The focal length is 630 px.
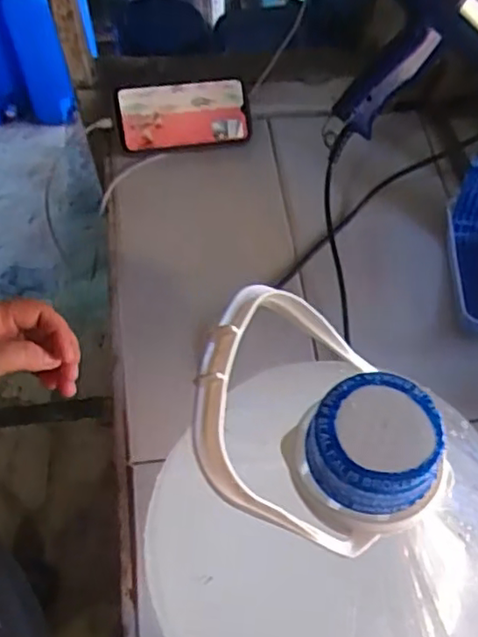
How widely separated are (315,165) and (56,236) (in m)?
1.01

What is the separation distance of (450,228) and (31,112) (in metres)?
1.43

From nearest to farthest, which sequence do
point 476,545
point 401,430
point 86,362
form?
point 401,430 < point 476,545 < point 86,362

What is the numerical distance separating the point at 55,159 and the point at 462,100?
4.123ft

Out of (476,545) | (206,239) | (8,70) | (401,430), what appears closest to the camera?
(401,430)

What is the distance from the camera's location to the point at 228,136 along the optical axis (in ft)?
2.53

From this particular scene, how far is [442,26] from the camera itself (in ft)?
2.17

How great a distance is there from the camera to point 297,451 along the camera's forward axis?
0.659 ft

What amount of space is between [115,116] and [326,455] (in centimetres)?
65.7

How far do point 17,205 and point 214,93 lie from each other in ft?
3.68

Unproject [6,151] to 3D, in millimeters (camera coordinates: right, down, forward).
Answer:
(-617, -436, 1814)

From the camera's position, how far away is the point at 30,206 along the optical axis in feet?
5.70

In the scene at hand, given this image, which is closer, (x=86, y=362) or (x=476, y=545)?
(x=476, y=545)

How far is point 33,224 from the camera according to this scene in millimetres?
1716

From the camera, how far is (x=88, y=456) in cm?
136.2

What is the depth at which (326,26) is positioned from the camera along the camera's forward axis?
838 millimetres

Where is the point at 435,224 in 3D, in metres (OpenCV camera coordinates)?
(0.233, -0.108, 0.742)

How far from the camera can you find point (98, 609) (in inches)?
48.01

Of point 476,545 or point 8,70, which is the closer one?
point 476,545

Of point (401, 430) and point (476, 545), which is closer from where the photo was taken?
point (401, 430)

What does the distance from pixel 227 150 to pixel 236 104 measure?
5.1 centimetres

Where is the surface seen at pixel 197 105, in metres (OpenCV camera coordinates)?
(-0.044, -0.240, 0.763)

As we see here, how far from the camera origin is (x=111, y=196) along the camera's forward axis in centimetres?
74.4
